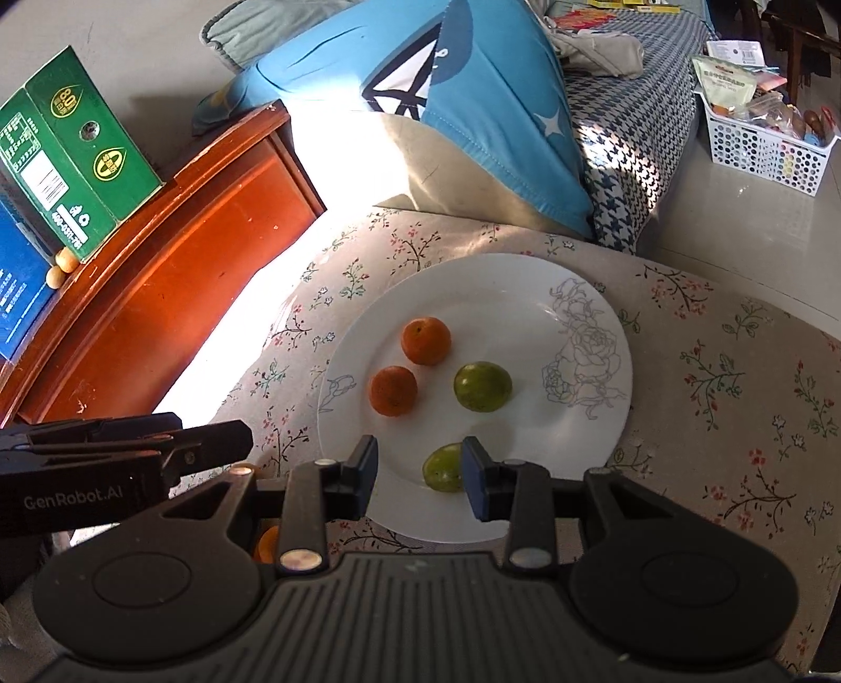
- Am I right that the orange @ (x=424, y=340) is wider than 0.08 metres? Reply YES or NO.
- NO
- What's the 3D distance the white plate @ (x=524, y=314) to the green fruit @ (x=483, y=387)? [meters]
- 0.073 metres
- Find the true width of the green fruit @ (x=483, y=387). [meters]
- 0.033 metres
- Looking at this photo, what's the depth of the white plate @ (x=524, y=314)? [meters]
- 0.254 metres
